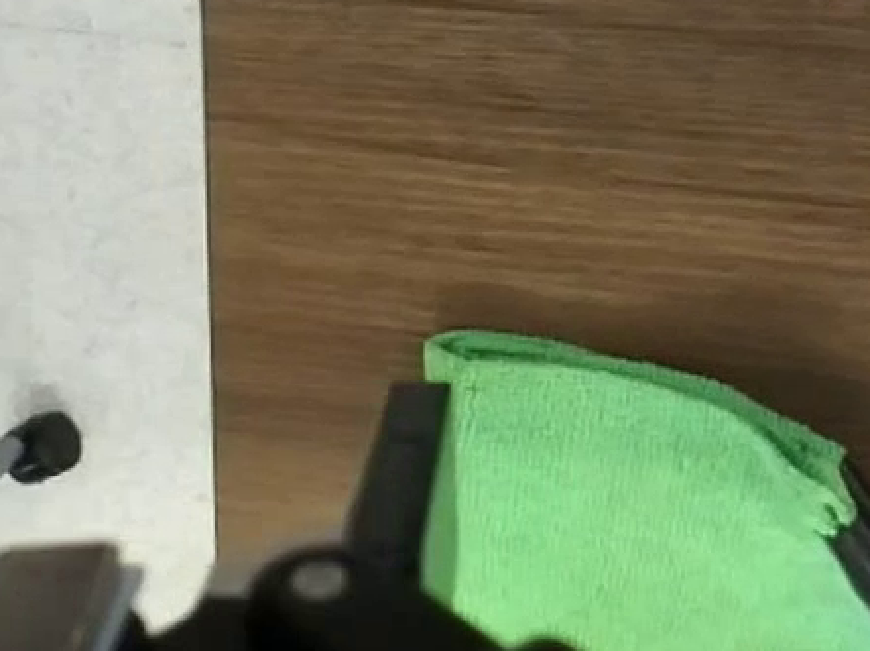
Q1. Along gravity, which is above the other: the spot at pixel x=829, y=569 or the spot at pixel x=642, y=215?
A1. spot at pixel x=829, y=569

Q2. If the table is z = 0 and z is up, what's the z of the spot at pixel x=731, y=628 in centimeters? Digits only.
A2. 1.6

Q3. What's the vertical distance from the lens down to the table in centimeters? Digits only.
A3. 32.6

